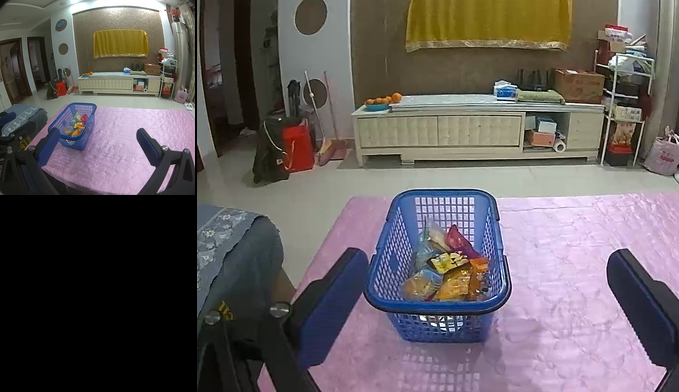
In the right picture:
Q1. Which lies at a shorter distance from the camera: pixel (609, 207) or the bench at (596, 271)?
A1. bench at (596, 271)

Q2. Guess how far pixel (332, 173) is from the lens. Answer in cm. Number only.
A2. 183

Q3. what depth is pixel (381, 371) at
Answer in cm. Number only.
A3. 34

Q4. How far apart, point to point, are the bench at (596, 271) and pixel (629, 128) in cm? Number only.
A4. 163

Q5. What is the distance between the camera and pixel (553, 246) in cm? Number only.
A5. 53

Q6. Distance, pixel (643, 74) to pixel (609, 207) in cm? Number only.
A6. 143

